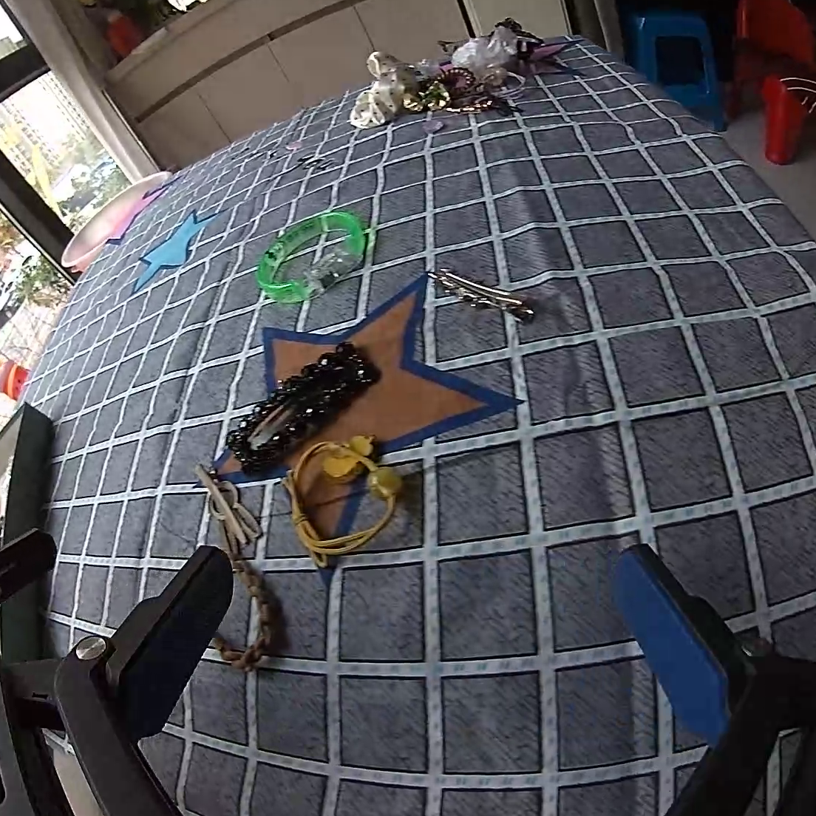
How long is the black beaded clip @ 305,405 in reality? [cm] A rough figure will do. 8 cm.
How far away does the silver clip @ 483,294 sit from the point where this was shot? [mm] 208 mm.
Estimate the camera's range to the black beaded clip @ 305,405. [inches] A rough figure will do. 8 in.
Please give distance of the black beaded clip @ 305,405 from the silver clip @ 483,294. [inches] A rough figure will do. 4 in.
